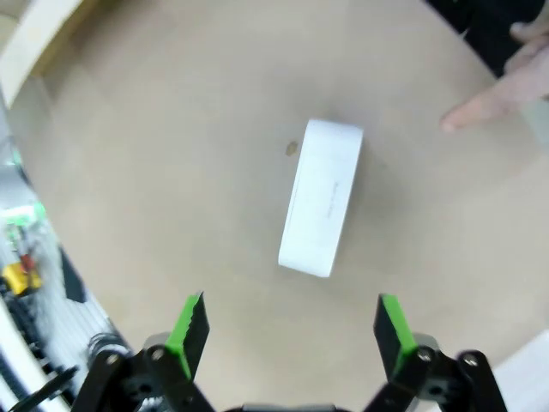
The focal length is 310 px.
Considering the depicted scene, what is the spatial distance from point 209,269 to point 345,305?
0.16m

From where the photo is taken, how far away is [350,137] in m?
0.24

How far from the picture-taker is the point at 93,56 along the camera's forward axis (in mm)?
367

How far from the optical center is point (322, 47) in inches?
11.97

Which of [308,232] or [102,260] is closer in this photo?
[308,232]

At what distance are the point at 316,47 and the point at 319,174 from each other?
0.16 meters

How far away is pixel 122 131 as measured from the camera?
36.5 centimetres

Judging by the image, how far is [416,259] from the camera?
30.6 centimetres

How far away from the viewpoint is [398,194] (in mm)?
304

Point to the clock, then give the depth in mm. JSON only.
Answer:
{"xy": [321, 199], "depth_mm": 251}

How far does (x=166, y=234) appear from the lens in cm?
36.4

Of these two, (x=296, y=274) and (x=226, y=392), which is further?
(x=226, y=392)

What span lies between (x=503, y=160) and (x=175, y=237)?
0.39 meters

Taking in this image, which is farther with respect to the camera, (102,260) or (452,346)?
(102,260)

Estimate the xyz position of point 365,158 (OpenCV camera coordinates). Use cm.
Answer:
(9.4, -5.6, 30.8)

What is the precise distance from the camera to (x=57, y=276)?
0.61 m

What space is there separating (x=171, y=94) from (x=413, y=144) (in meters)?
0.28

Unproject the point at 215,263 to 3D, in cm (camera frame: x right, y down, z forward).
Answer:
(-6.7, 5.7, 35.4)
